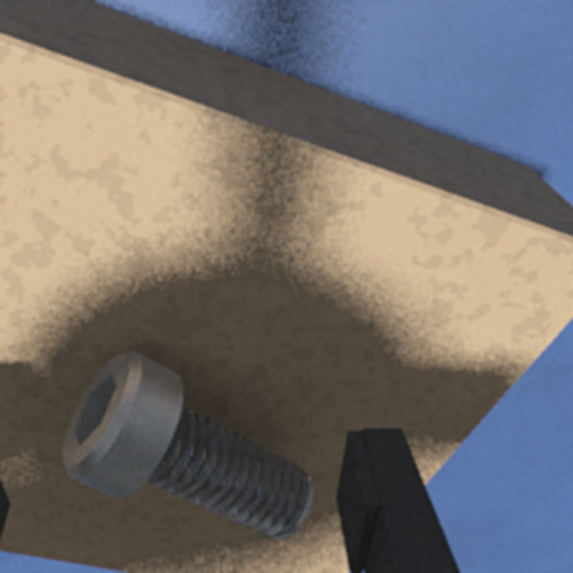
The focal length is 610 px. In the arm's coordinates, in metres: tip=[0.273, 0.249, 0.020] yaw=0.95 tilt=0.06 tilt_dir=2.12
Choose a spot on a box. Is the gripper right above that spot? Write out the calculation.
Box: pixel (81, 239)
Spot straight below the gripper: (170, 458)
Error right in the picture ≈ -0.014 m
Error up in the picture ≈ 0.035 m
Picture right, in the arm's axes = (cos(yaw), sin(yaw)) = (cos(0.95), sin(0.95)) = (0.582, 0.813)
Picture up, in the arm's axes = (-sin(yaw), cos(yaw)) = (-0.813, 0.582)
Move = error right × picture right + error up × picture up = -0.014 × (0.582, 0.813) + 0.035 × (-0.813, 0.582) = (-0.037, 0.009) m
Target = tip + move = (0.273, 0.249) + (-0.037, 0.009) = (0.236, 0.258) m
Length of the move = √((-0.037)² + 0.009²) = 0.038 m
Lined up (within 0.02 m)? 0.038 ≥ 0.02, so no
